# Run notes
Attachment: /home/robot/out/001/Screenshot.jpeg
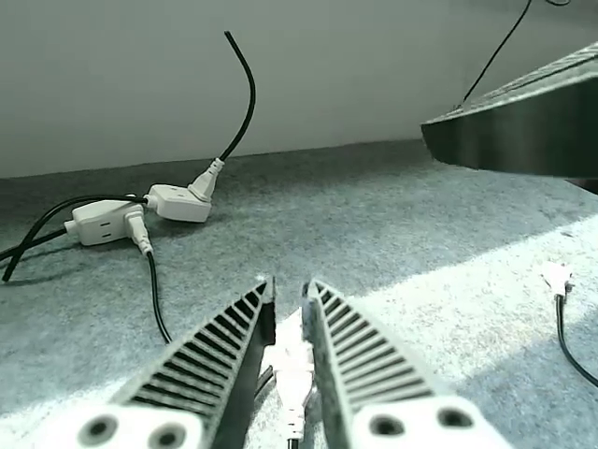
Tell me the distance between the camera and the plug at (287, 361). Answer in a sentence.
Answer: The depth is 10 inches.
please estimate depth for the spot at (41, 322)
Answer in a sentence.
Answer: I'd say 10 inches.
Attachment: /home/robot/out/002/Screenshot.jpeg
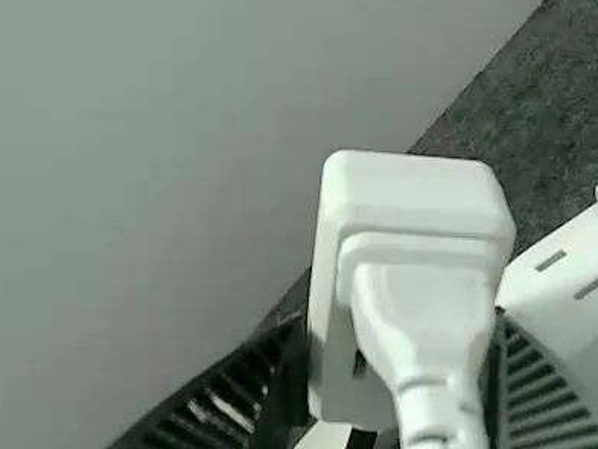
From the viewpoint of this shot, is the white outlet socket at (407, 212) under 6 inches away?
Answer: yep
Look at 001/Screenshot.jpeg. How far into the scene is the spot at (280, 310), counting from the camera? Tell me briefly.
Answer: About 12 inches.
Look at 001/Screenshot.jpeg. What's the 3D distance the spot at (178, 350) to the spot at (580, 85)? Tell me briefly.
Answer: Around 4 inches.
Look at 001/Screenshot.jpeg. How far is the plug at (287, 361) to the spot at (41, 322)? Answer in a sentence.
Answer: I'd say 6 inches.
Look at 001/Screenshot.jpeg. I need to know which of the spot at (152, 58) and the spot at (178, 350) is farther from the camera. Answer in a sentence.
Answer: The spot at (152, 58) is further.
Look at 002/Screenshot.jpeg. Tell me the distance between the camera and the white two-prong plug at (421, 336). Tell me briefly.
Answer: Close to 4 inches.
